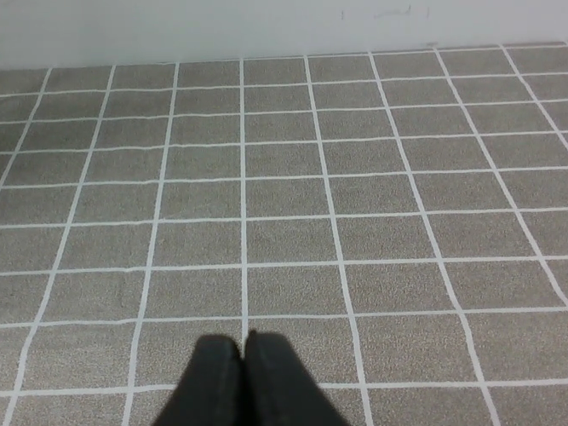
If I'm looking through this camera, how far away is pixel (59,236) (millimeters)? 428 millimetres
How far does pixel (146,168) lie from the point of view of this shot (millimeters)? 484 millimetres
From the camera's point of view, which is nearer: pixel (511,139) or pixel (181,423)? Pixel (181,423)
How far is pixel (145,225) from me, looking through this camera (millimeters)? 436 millimetres
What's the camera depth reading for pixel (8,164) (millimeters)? 488 millimetres
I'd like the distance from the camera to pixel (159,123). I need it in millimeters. 531 millimetres
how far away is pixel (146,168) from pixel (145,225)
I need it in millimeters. 61 millimetres
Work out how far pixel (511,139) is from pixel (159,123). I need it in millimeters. 233 millimetres
